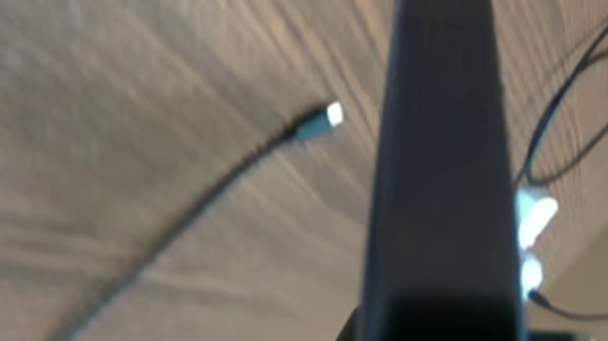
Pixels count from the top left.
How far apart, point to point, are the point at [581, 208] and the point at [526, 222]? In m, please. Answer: 0.239 metres
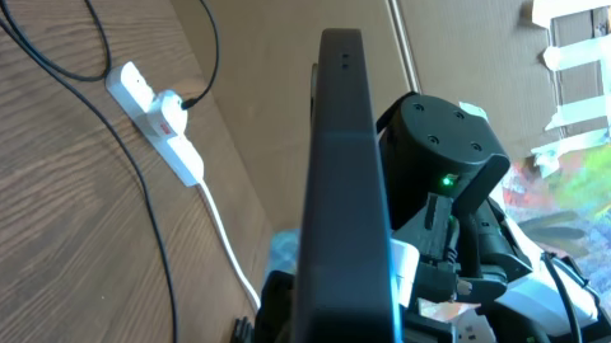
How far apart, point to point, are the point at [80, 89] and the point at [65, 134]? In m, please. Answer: 0.077 metres
